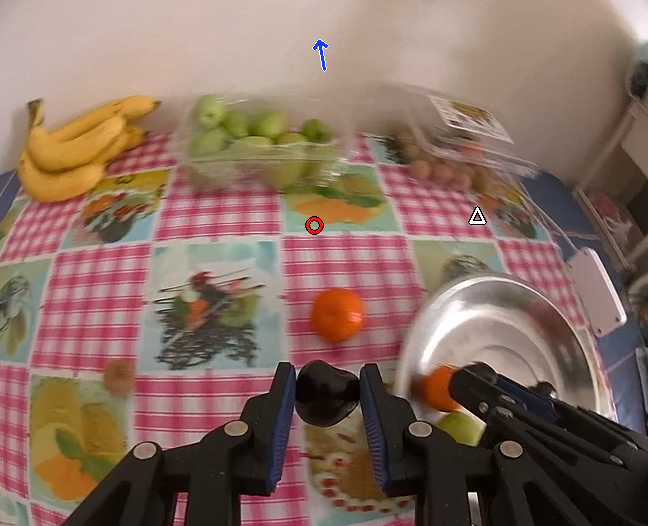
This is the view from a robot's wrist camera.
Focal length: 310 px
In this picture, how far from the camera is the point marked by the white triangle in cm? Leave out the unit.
33.8

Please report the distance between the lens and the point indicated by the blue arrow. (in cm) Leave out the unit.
30.4

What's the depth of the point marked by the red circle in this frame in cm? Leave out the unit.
28.8

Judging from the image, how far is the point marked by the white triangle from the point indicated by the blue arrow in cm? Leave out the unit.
29.1

